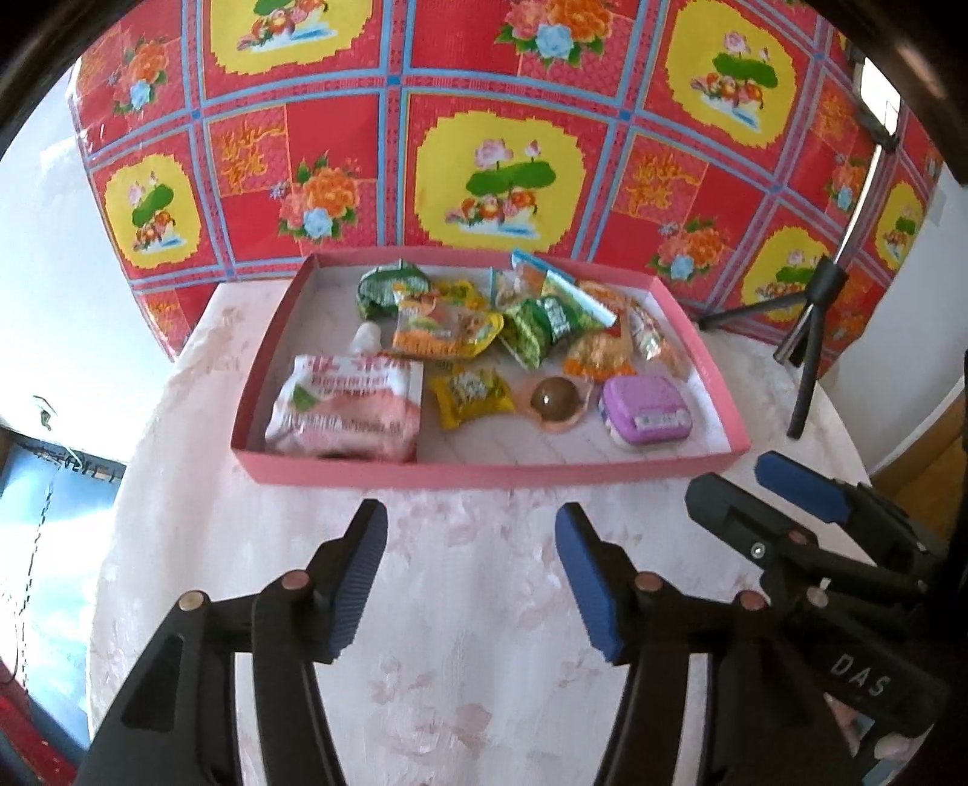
Q1. width of the yellow packet at [468, 396] less than 0.04m? Return a boolean.
A1. True

Q2. Going by the photo, to move the purple tin at [647, 410] to where the yellow packet at [468, 396] is, would you go right or left?
A2. Left.

Q3. In this image, would the white-and-pink spouted pouch at [348, 402] be right or left of the peach cup at [553, 402]?
A3. Left.

